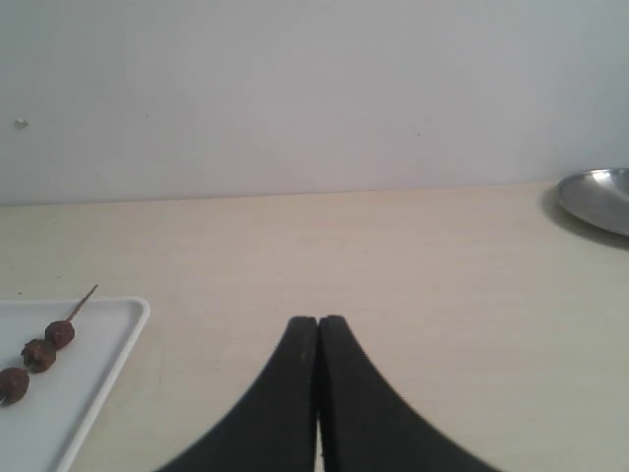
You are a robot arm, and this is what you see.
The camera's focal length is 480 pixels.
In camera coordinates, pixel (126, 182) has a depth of 715 mm.
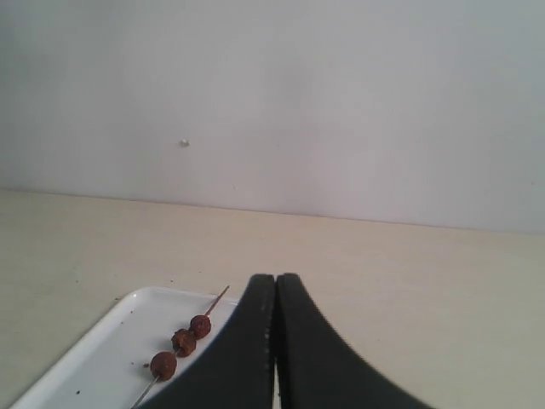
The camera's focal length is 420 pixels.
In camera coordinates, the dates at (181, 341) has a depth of 443 mm.
